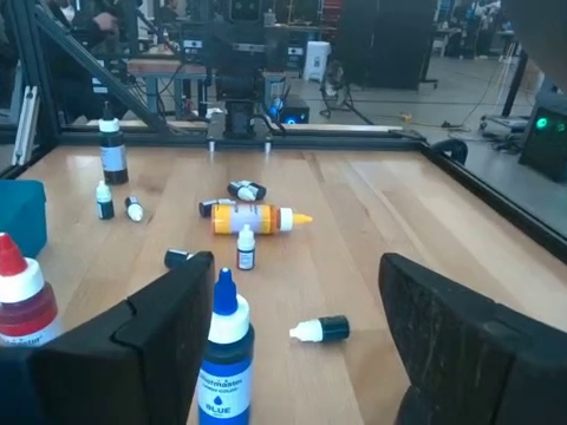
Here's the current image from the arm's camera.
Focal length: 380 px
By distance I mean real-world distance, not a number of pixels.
The segment joining point (491, 266) and point (279, 383) has a length of 29.7cm.
Point (496, 150) lies at roughly 425.1cm from the camera.
From point (301, 144) to point (238, 359) it is 61.5cm.
From where the picture was taken, point (491, 266) is about 43.7cm away.
Seen from the camera, point (456, 194) lies at a depth of 61.6cm.
